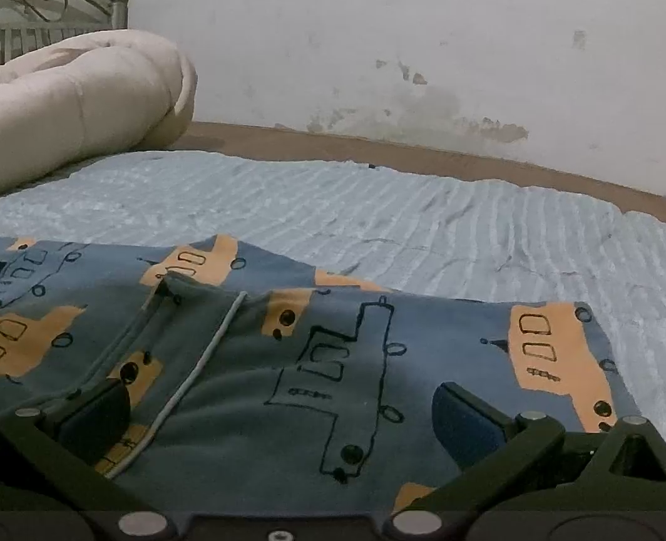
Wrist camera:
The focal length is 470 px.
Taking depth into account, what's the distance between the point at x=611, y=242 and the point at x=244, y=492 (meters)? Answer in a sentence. In the real scene, the point at x=611, y=242 and the point at x=244, y=492 are separated by 0.402 m, point to point.
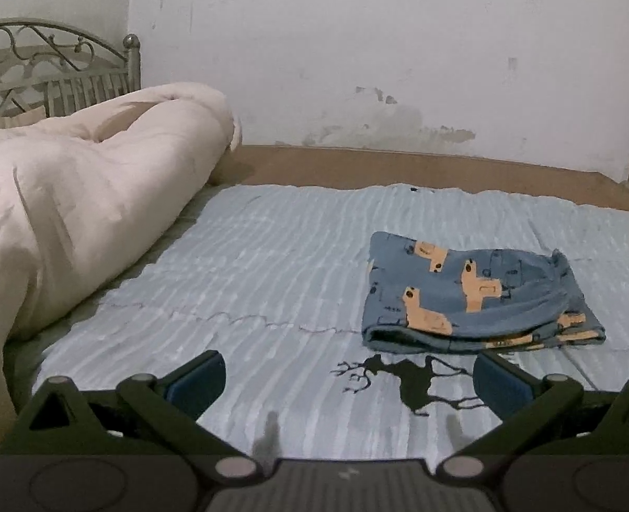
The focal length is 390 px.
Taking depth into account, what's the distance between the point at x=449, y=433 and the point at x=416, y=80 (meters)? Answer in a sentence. In the real scene, the point at x=449, y=433 and the point at x=416, y=80 are separated by 1.460 m, point to point.
